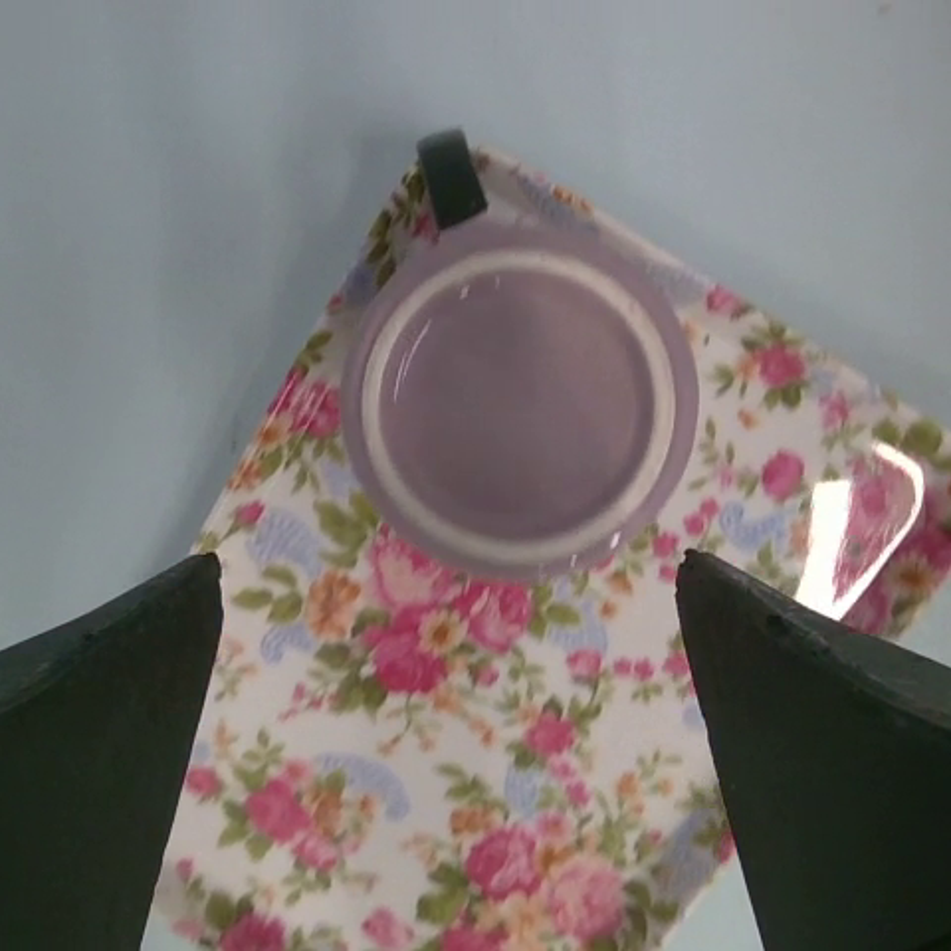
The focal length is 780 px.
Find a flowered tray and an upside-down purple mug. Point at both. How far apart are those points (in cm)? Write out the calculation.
Flowered tray: at (472, 833), depth ≈ 28.6 cm
Upside-down purple mug: at (522, 407), depth ≈ 17.3 cm
Difference across the image ≈ 14.7 cm
Depth difference = 28.6 - 17.3 = 11.3 cm
Total distance = √(difference across the image² + depth difference²) = √(14.7² + 11.3²) = 18.5 cm
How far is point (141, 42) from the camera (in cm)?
25.3
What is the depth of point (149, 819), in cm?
11.5
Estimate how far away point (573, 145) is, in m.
0.247
